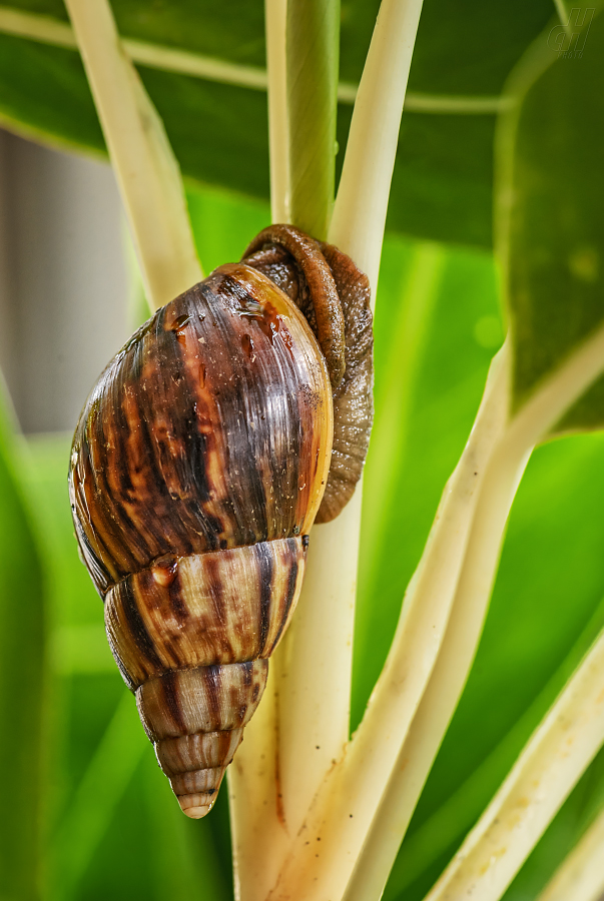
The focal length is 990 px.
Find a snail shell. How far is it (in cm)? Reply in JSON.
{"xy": [221, 486], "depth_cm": 13.5}
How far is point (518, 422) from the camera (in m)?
0.146
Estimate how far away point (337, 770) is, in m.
0.158
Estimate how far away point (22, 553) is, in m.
0.173
